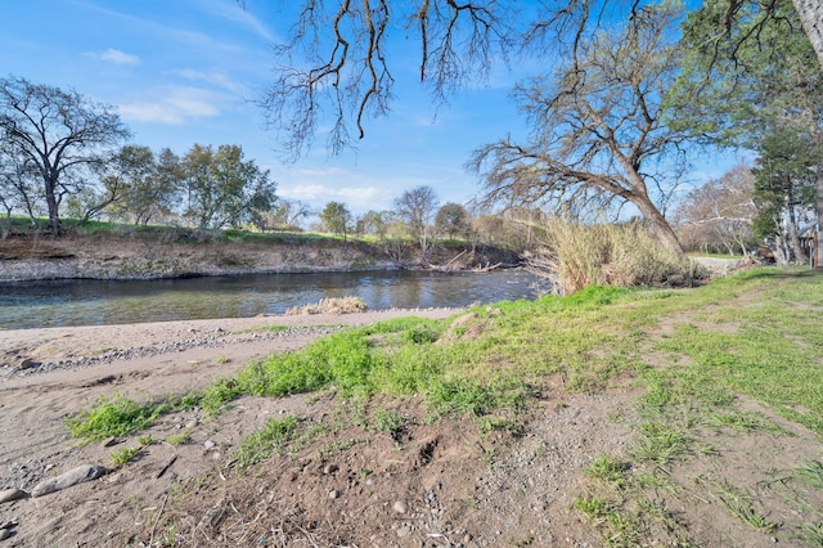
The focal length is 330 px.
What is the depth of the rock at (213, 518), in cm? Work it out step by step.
Edge pixels: (206, 526), (225, 507)
Real size: about 15.5 cm
Size in pixels = sqrt((225 - 206)^2 + (526 - 507)^2) = 27 px
Distance from the camera = focal length * real size / size in pixels = 330 * 15.5 / 27 = 189.4 cm
